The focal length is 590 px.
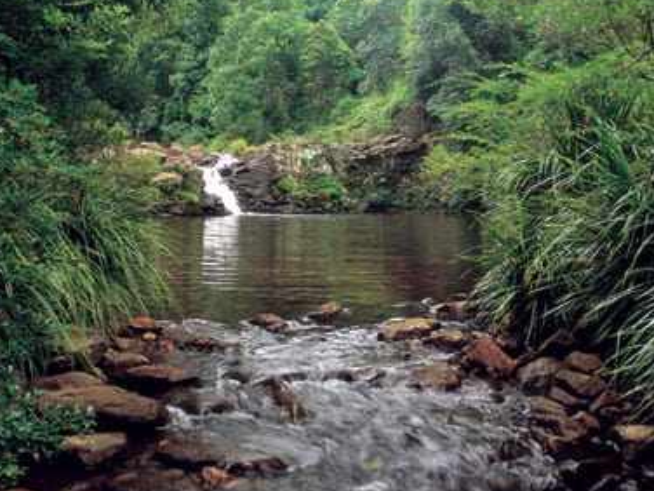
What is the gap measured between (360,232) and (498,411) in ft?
48.8

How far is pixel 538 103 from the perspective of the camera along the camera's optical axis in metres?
7.26

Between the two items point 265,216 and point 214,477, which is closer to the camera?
point 214,477

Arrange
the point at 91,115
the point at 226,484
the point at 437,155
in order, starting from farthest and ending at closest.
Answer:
the point at 437,155, the point at 91,115, the point at 226,484

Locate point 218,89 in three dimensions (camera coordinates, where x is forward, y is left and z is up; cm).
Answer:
(4507, 780, 1153)

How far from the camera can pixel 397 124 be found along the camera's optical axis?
34.5 metres

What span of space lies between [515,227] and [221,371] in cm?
339

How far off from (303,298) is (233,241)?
821 centimetres

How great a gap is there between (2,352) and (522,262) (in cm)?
474

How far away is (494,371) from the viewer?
5237 millimetres

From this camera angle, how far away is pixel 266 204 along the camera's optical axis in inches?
1169

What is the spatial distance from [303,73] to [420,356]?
40.1 m

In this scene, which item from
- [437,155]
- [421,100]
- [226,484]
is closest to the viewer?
[226,484]

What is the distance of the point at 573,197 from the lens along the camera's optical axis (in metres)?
6.02

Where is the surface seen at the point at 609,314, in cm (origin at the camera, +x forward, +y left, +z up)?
(482, -243, -59)

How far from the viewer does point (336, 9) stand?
155ft

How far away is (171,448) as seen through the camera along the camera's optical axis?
3.87 m

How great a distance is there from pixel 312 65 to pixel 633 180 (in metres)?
39.3

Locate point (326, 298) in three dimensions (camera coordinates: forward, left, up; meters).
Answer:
(8.88, -0.02, -0.78)

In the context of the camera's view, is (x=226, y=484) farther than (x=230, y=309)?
No

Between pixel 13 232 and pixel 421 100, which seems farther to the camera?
pixel 421 100

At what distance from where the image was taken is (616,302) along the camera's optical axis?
466cm

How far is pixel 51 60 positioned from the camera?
6403mm
